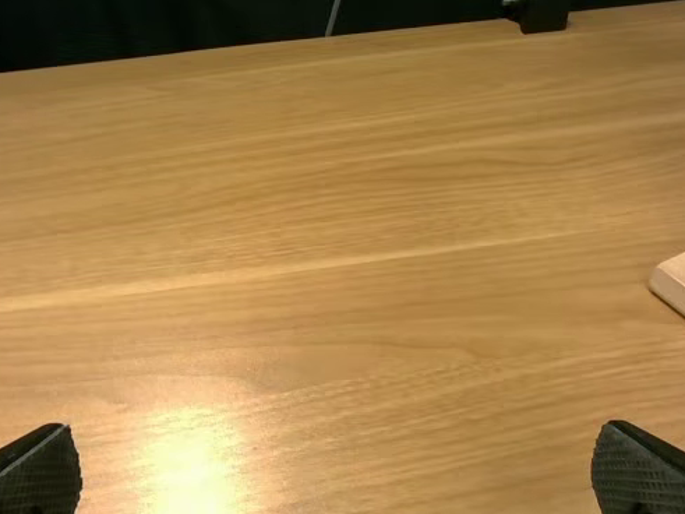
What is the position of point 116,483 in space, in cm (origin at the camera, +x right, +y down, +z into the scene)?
(-9.3, 9.3, 22.0)

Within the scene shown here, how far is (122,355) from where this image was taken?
0.887 ft

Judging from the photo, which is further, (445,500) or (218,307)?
(218,307)

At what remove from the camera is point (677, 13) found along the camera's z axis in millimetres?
582

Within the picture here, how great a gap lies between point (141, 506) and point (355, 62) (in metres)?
0.436

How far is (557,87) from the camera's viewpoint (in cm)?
46.8

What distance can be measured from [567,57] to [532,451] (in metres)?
0.412

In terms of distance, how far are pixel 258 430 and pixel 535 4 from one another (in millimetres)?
503

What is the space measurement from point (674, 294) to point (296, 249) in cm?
20.1

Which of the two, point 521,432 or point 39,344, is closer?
point 521,432

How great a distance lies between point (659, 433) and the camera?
22.7cm

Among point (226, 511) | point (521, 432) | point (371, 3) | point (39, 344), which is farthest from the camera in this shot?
point (371, 3)

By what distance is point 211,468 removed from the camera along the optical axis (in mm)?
223

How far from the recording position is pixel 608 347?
10.29 inches

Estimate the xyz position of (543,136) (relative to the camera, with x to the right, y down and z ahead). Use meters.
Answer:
(0.149, -0.089, 0.408)

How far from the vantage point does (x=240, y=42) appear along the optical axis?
586mm

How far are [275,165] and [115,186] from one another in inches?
4.53

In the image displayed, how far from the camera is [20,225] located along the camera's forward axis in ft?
1.167

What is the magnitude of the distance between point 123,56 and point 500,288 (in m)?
0.505

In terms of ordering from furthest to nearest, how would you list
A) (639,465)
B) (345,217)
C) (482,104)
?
(482,104), (345,217), (639,465)

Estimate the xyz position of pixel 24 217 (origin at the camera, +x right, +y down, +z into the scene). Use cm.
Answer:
(-21.5, -2.7, 36.2)

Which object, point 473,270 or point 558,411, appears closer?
point 558,411

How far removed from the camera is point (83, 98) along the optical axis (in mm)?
498
